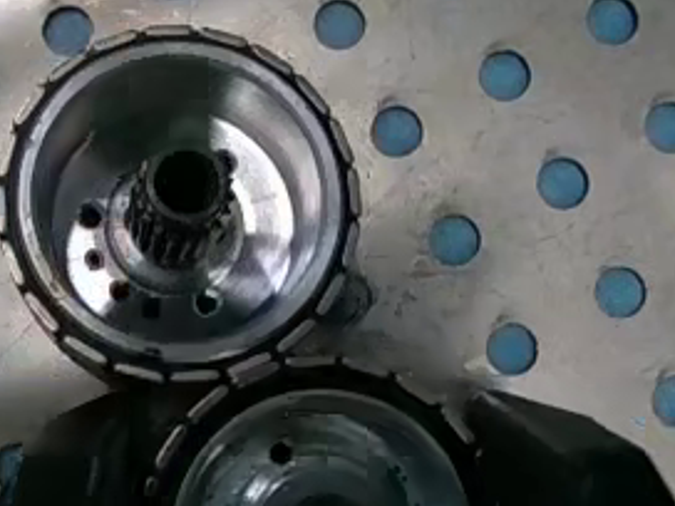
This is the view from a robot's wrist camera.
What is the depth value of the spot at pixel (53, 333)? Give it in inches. 4.2 inches.
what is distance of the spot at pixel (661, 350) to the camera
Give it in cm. 12.6 centimeters.
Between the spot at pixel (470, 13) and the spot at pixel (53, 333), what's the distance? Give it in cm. 6.5 centimeters.
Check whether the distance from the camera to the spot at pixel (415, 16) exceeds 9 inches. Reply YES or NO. NO.
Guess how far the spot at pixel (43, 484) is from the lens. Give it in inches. 2.9 inches.
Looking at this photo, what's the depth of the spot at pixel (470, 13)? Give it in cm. 12.8 centimeters.
